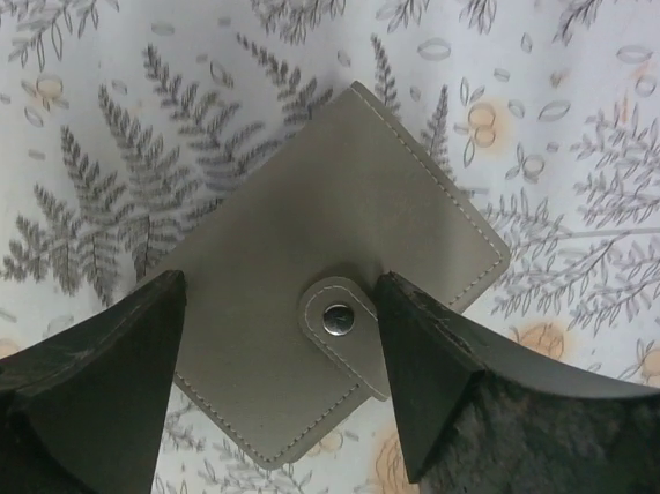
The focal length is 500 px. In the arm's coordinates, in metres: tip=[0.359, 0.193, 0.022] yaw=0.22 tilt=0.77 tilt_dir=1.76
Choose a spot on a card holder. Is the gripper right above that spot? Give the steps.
Card holder: pixel (331, 252)
Where the gripper would land: (279, 284)
Gap right in the image ≈ 0.016 m
Gap up in the image ≈ 0.010 m
Image right, in the arm's axes = (cos(yaw), sin(yaw)) = (cos(0.22), sin(0.22)) = (0.976, 0.218)
Image up, in the arm's axes = (-sin(yaw), cos(yaw)) = (-0.218, 0.976)
Move = gap right × image right + gap up × image up = 0.016 × (0.976, 0.218) + 0.010 × (-0.218, 0.976) = (0.013, 0.013) m
New position = tip + move = (0.359, 0.193) + (0.013, 0.013) = (0.372, 0.206) m
Distance to move = √(0.013² + 0.013²) = 0.018 m
Lined up (within 0.02 m)? 0.018 < 0.02, so yes
